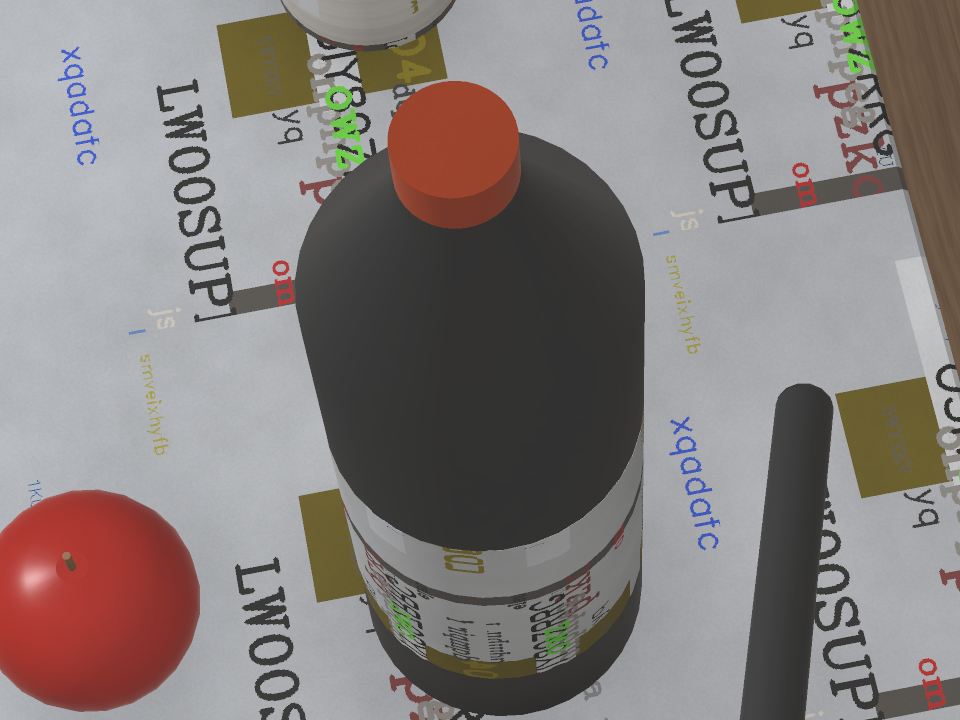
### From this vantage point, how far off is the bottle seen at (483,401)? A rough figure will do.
Depth: 75 cm.

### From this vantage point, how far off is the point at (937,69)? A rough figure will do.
Depth: 176 cm.

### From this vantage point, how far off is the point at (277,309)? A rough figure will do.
Depth: 103 cm.

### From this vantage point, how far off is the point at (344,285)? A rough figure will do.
Depth: 75 cm.

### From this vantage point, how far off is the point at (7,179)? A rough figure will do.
Depth: 105 cm.

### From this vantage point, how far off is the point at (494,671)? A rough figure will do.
Depth: 92 cm.

